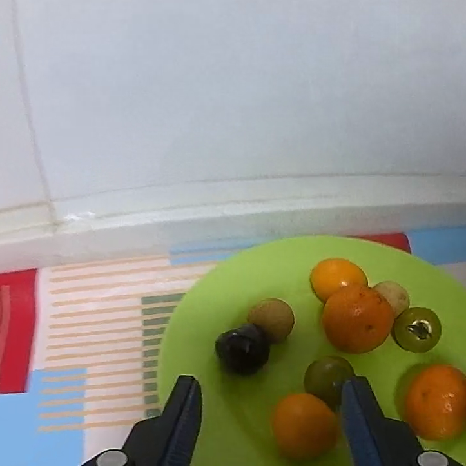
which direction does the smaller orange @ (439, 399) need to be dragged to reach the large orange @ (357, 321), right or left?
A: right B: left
B
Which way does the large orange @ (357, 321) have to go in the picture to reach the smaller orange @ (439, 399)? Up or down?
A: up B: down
B
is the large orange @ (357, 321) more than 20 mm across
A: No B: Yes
B
